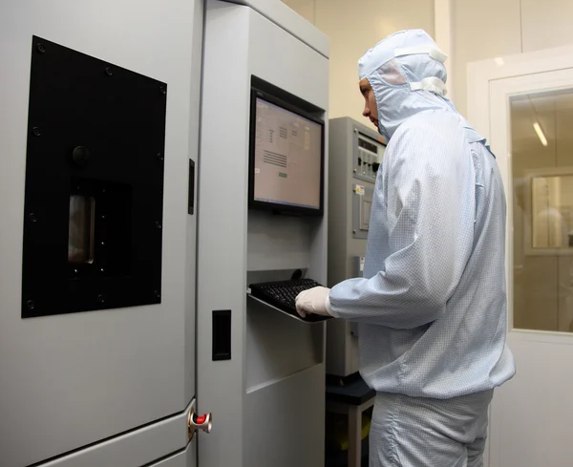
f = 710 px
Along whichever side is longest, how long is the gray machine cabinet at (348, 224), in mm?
905 millimetres

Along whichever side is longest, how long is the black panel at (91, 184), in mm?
542 millimetres

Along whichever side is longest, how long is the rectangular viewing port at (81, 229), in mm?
148 millimetres

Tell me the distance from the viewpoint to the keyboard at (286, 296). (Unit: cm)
199.9 centimetres

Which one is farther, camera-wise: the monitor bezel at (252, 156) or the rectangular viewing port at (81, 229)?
the monitor bezel

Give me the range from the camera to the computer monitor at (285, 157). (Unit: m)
2.117 metres

